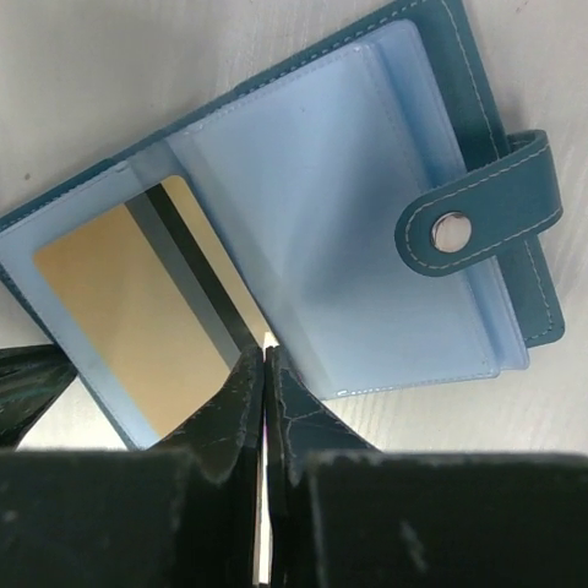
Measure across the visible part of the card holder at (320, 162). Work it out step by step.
True size: about 9.8 cm
Edge pixels: (211, 104), (370, 390)
Size in pixels = sqrt((370 - 211)^2 + (390 - 104)^2) = 327 px
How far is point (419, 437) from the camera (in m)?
0.190
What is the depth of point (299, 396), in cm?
10.4
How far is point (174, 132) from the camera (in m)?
0.149
